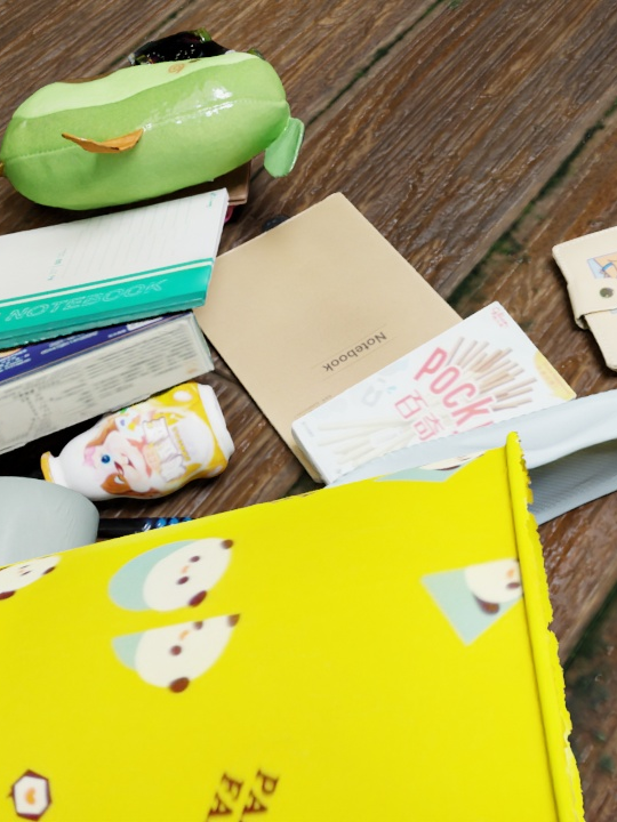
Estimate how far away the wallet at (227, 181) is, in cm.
78.7
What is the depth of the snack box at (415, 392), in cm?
64.4
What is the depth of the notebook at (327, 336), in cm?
71.4
